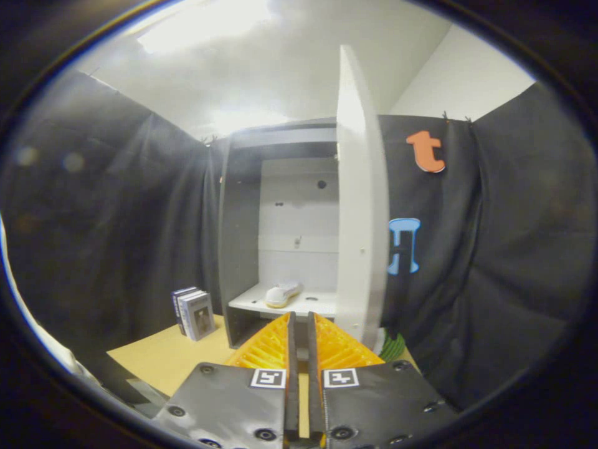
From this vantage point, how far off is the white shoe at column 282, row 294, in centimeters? 53
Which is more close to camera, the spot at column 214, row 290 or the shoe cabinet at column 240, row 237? shoe cabinet at column 240, row 237
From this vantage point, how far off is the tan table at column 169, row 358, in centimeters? 51
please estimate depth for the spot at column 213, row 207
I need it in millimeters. 1169
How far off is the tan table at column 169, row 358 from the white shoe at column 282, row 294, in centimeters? 62
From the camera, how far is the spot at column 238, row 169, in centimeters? 62
